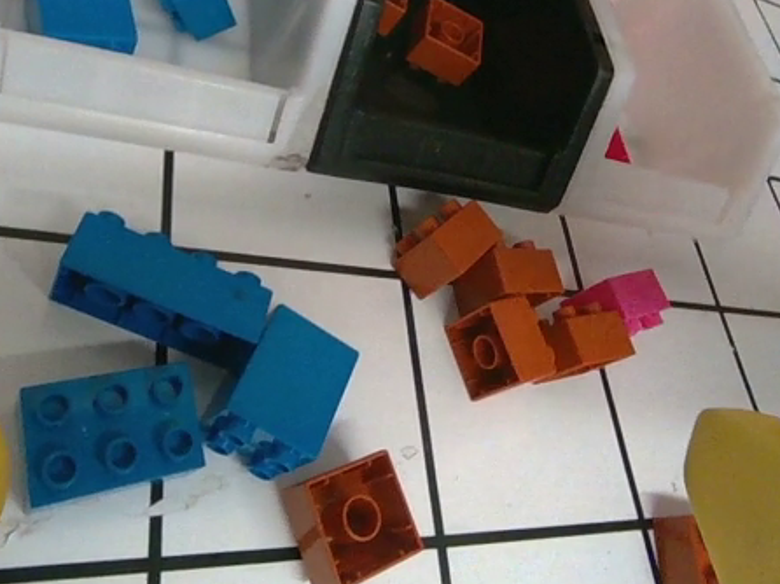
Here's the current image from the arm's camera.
**Question:** Which way, and how far, should the hand shift sideways to be centered on the black bin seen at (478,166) (m)? Round it. Return JSON. Use signs: + is left.
**Answer:** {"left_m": -0.06}

**Question:** to reach the single orange-brown brick the gripper should move how much each direction in its frame
In m, please. Round it. Return JSON. Count left and up and forward as positive.
**Answer:** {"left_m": 0.00, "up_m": -0.12, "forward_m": 0.08}

**Question:** Forward gap along the tool axis between gripper tips and the black bin (m)? Round it. Return JSON.
**Answer:** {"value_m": 0.19}

